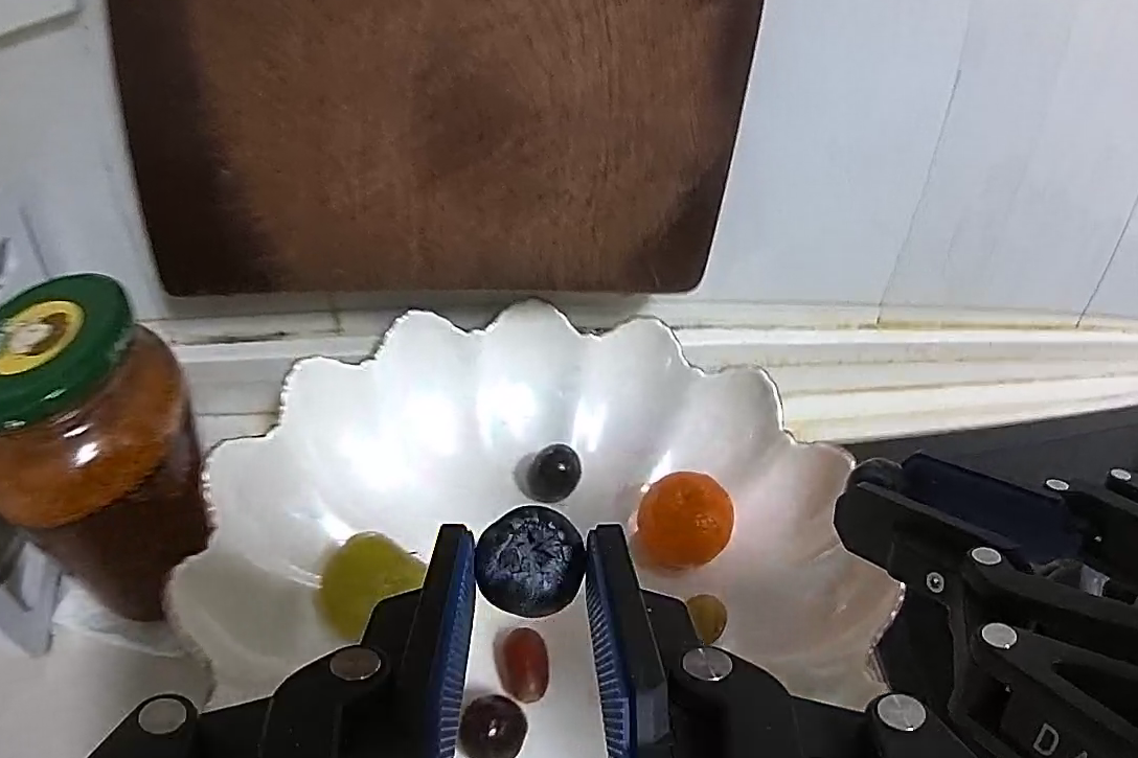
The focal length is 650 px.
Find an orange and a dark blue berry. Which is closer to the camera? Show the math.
Orange: pixel (686, 519), depth ≈ 27.7 cm
Dark blue berry: pixel (529, 560), depth ≈ 11.7 cm
Depths: 11.7 < 27.7
Closer: dark blue berry
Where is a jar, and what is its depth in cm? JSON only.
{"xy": [88, 443], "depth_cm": 18.8}
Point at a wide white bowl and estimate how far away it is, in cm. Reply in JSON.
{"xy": [810, 506], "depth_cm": 27.4}
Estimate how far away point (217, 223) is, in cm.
26.0
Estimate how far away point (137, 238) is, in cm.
29.0
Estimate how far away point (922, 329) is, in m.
0.391
